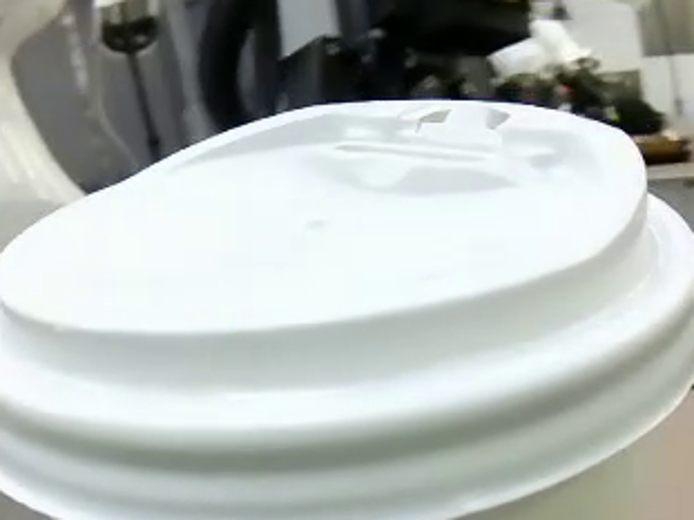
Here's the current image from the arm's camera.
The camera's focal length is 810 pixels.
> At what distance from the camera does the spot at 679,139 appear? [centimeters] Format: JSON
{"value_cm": 193.3}
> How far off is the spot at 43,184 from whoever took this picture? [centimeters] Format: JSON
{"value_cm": 70.2}
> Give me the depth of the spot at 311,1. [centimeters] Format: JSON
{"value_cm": 37.7}
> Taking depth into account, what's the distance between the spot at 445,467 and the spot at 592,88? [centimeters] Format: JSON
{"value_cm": 211.8}
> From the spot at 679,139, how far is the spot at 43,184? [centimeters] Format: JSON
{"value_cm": 167.8}
